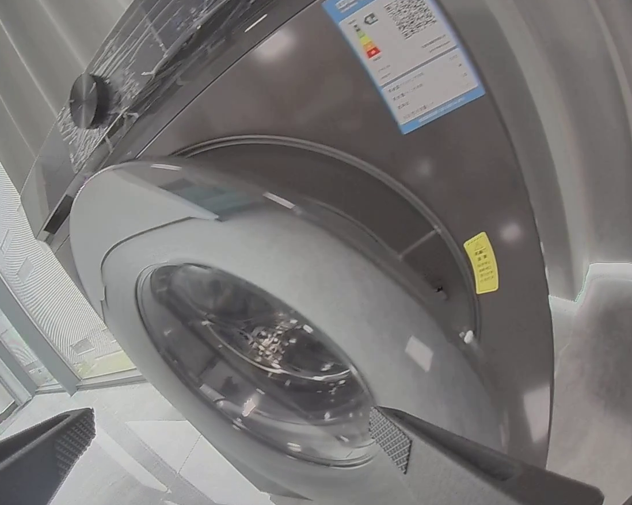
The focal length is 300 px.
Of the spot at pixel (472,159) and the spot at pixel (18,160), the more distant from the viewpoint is the spot at pixel (18,160).
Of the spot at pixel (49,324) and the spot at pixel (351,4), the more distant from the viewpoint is the spot at pixel (49,324).
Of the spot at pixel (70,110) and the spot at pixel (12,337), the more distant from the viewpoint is the spot at pixel (12,337).
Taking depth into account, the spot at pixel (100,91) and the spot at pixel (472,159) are 326 mm apart.
